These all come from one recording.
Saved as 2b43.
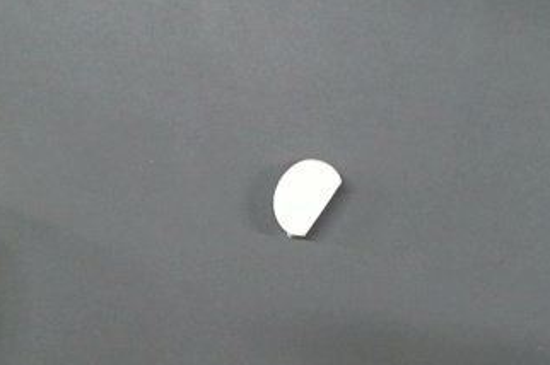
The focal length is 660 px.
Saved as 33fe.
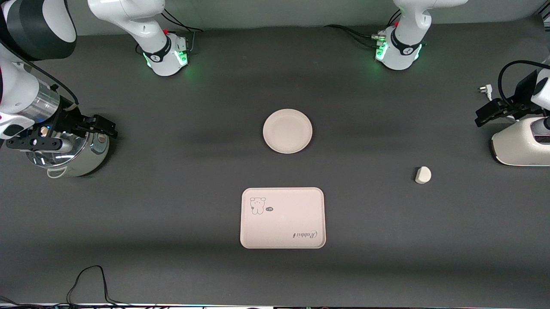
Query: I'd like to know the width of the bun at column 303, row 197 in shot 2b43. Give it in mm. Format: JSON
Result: {"result_mm": 44}
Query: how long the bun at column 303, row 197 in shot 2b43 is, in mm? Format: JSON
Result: {"result_mm": 65}
